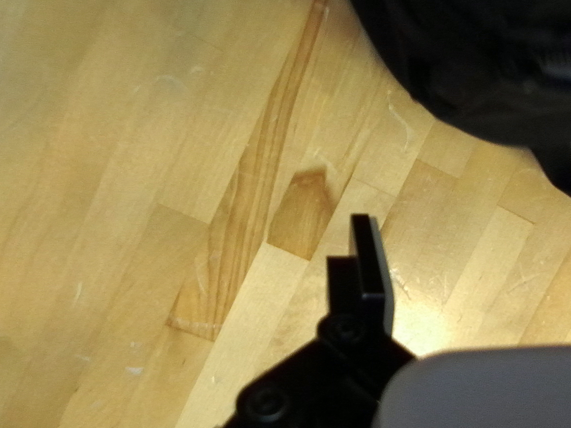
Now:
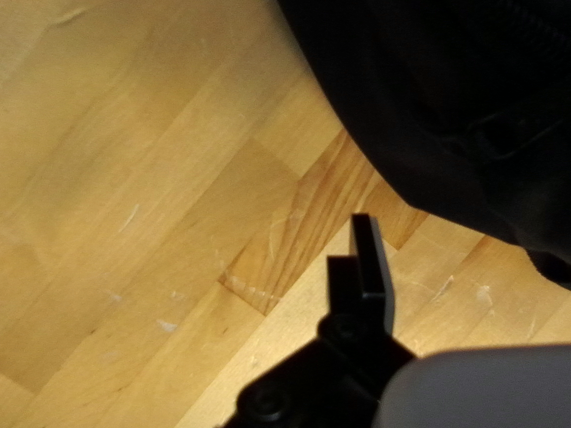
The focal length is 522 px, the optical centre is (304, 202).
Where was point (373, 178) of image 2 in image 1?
[271, 208]
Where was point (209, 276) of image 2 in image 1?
[157, 322]
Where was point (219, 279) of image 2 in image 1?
[166, 323]
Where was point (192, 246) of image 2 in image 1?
[136, 303]
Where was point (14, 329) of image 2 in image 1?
[12, 403]
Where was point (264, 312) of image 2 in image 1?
[212, 339]
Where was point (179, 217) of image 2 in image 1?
[118, 283]
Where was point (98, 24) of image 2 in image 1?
[2, 149]
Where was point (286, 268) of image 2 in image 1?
[220, 299]
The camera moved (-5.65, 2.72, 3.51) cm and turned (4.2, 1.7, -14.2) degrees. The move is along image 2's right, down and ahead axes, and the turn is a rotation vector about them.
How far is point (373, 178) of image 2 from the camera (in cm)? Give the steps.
In image 1: (271, 208)
Lens distortion: small
With the camera's turn undone = (271, 208) rotated by (-4.2, -1.7, 14.2) degrees = (250, 236)
Parallax in x = 250 − 373 = -123 px
Pixels from centre = 250 − 304 = -54 px
Depth = (focal length × move right − pixels from centre × move ahead) ÷ parallax = (522 × (-5.65) − (-54) × 3.51) ÷ (-123) = (-2949.3 − (-189.54)) ÷ (-123) = -2759.76 ÷ (-123) = 22.4 cm
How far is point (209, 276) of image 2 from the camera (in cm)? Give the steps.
In image 1: (157, 322)
Lens distortion: small
With the camera's turn undone = (157, 322) rotated by (-4.2, -1.7, 14.2) degrees = (107, 321)
Parallax in x = 107 − 209 = -102 px
Pixels from centre = 107 − 304 = -197 px
Depth = (focal length × move right − pixels from centre × move ahead) ÷ parallax = (522 × (-5.65) − (-197) × 3.51) ÷ (-102) = (-2949.3 − (-691.47)) ÷ (-102) = -2257.83 ÷ (-102) = 22.1 cm
